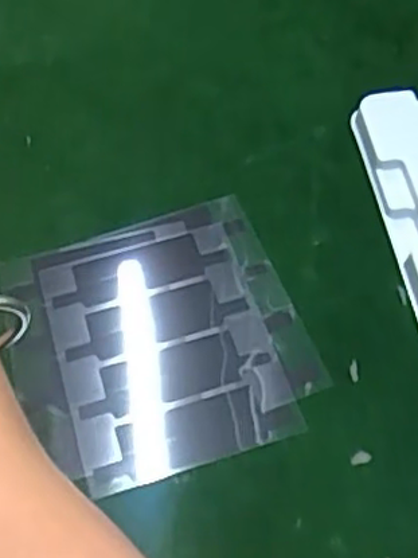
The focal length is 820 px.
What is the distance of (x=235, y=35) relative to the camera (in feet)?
1.29

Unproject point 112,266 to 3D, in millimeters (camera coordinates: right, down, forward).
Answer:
(-38, -5, 323)

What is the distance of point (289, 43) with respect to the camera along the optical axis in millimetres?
390

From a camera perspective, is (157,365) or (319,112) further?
(319,112)

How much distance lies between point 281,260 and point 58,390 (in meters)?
0.10

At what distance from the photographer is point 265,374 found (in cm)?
30.0

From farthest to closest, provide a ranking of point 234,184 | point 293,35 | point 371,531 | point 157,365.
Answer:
point 293,35 → point 234,184 → point 157,365 → point 371,531

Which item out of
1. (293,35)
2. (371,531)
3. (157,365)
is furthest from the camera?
(293,35)

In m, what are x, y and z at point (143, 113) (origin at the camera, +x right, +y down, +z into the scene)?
(-0.030, -0.075, 0.369)

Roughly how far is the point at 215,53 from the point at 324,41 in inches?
2.12

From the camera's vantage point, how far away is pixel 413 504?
0.915 ft

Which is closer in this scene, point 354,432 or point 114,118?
point 354,432

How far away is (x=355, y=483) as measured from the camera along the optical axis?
28.3 centimetres

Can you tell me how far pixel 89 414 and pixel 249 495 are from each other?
0.06 metres

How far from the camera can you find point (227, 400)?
29.8 centimetres

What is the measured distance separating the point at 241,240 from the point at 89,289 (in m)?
0.06

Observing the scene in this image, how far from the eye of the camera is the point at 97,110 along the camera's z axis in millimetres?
376

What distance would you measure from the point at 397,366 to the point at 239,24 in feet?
0.62

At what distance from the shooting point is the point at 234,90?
0.37 m

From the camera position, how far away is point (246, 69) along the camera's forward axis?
1.241ft

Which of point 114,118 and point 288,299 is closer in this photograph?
point 288,299

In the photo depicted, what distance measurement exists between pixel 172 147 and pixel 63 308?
0.09m

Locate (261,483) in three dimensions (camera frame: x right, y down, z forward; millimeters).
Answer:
(17, 65, 280)
